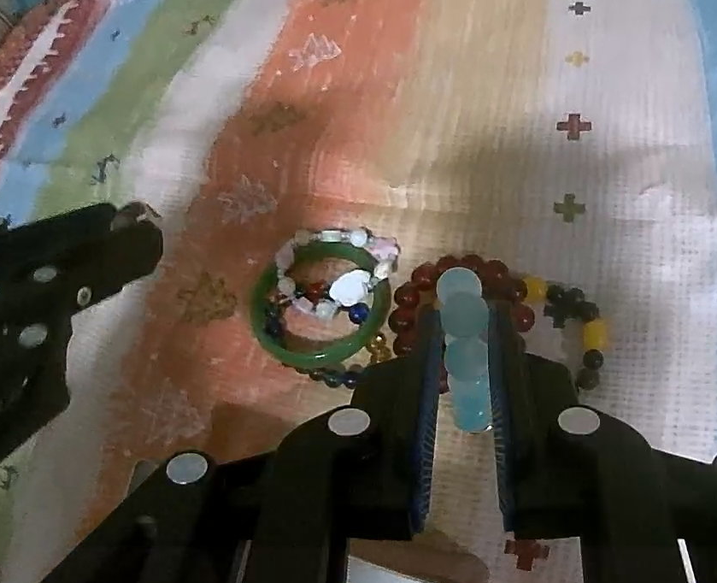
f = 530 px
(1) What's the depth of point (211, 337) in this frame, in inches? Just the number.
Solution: 11.4
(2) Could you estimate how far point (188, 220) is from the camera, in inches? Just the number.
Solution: 13.0
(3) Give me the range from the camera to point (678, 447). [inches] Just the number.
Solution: 7.7
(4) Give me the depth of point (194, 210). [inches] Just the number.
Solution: 13.0
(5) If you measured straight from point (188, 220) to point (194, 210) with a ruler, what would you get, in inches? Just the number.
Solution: 0.3
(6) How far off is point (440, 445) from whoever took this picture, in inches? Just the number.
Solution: 9.3
